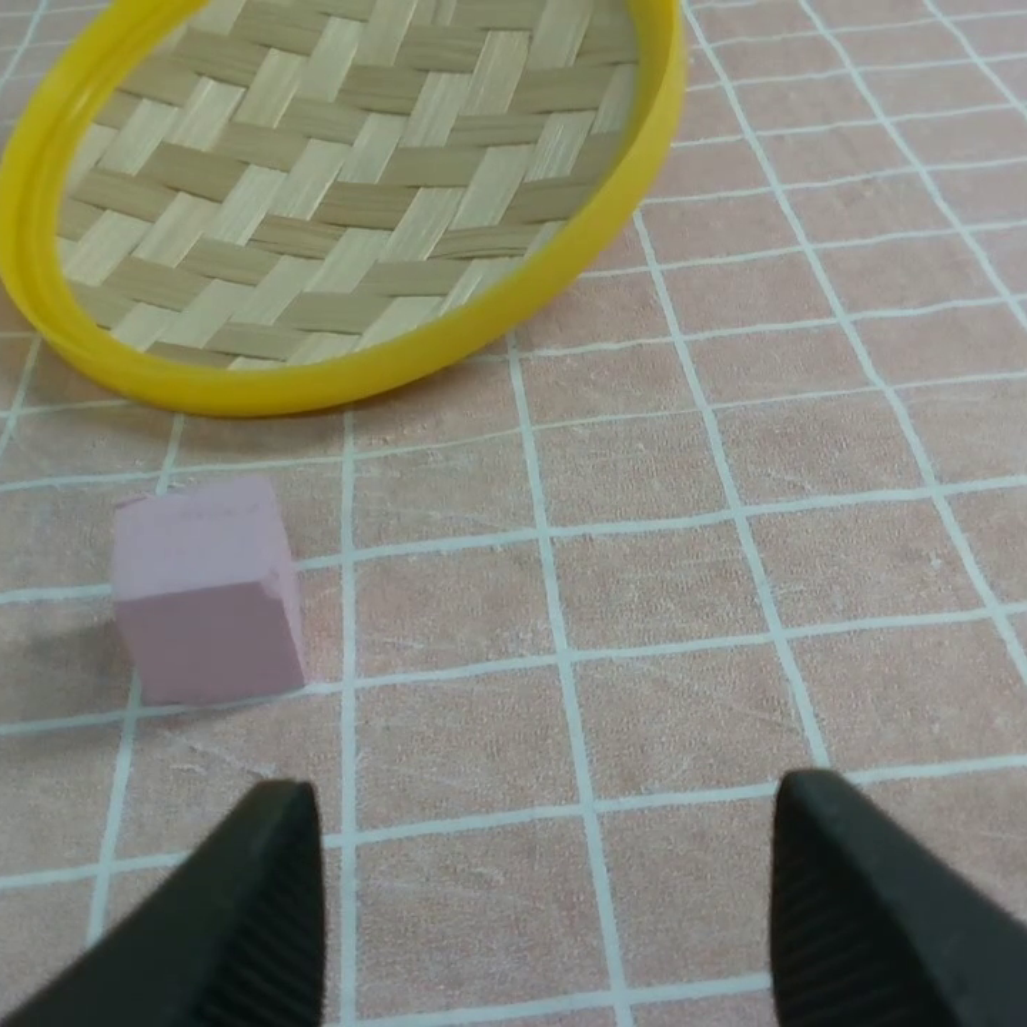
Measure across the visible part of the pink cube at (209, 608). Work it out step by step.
Actual span ≈ 4.8 cm
Endpoints: (183, 489), (229, 700)
Span in pixels = √((229 - 183)² + (700 - 489)²) = 216 px
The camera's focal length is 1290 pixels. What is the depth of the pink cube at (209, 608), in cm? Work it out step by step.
Distance = focal length × actual span / span in pixels = 1290 × 4.8 / 216 = 28.7 cm
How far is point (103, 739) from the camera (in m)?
0.283
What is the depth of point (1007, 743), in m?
0.264
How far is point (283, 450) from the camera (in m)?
0.354
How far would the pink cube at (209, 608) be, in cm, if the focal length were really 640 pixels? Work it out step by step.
Distance = focal length × actual span / span in pixels = 640 × 4.8 / 216 = 14.2 cm
